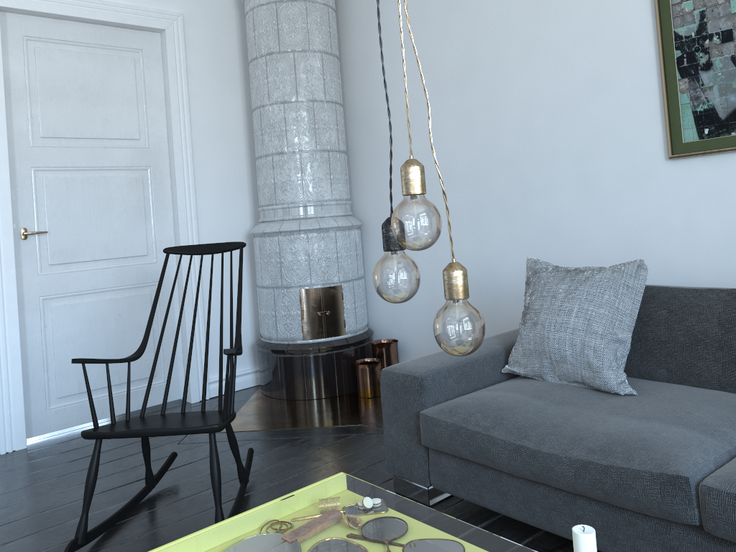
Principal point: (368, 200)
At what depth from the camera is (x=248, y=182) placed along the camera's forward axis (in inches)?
171

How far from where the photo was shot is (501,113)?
3.38 meters

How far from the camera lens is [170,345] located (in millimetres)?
3953

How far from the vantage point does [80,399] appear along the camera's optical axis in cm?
359

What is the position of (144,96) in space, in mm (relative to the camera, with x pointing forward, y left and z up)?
(3960, 1401, 650)

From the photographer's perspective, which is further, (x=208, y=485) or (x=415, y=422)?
(x=208, y=485)

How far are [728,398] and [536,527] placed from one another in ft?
2.50

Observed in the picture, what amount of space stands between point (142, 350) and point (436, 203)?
6.09 ft

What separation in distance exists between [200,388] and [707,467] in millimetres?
3082

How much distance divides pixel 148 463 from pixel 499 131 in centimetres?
230

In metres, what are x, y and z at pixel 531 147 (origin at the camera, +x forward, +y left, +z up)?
(3.24, -0.84, 0.27)

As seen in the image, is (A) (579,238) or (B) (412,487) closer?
(B) (412,487)

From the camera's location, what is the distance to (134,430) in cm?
218

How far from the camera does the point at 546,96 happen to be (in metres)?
3.16

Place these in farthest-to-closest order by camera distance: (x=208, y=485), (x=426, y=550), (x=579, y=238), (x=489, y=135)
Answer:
(x=426, y=550) → (x=489, y=135) → (x=579, y=238) → (x=208, y=485)

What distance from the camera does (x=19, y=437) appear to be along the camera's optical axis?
3.31 meters

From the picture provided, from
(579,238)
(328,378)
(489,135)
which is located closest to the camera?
(579,238)

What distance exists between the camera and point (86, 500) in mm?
2180

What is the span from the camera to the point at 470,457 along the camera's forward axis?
2086 millimetres

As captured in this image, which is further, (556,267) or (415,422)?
(556,267)

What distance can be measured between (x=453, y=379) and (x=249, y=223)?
2.29m

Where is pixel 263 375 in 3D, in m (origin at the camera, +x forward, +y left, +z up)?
(3.99, 0.66, -1.10)

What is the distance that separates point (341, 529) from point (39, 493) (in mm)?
8351
